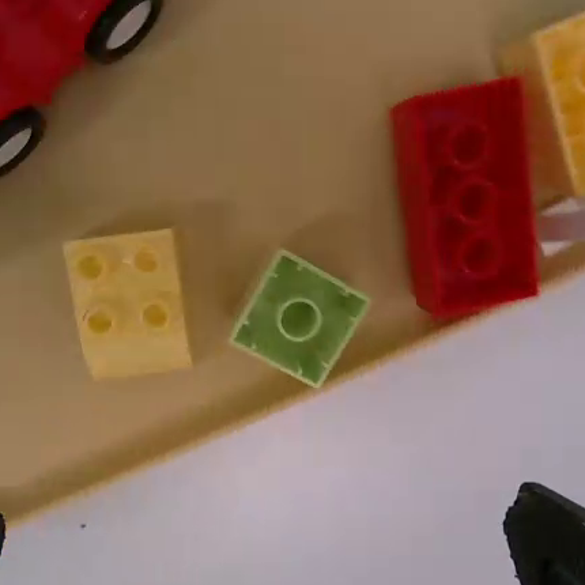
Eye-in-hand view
Up or down, in the image from the gripper's camera, to point the fingers at the red block at (470, 199)?
=> up
What is the depth value of the small green block at (298, 319)? Give it in mm. A rough figure will do. Number only.
=> 166
Give the distance from the end effector fingertips to the pale yellow block at (128, 304). Give it in mm. A rough figure will do. Number only.
=> 86
Left/right offset of the red block at (470, 199) with respect to the end effector? Give it in mm. A rough figure will do.
=> right by 66
Would you say the small green block at (298, 319) is left or right of the gripper?
=> right
